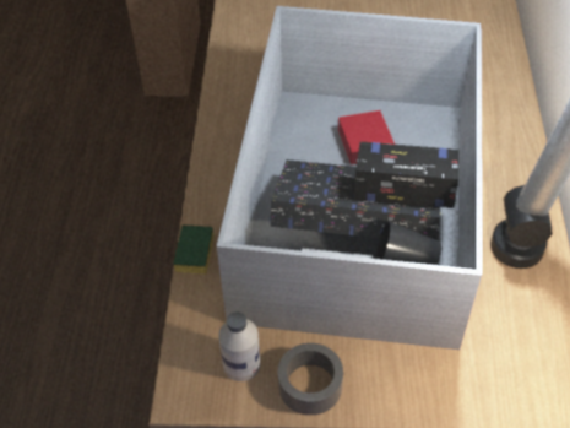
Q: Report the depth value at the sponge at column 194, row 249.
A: 150 cm
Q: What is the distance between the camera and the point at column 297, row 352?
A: 134 cm
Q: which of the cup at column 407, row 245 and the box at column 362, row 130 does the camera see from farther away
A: The box
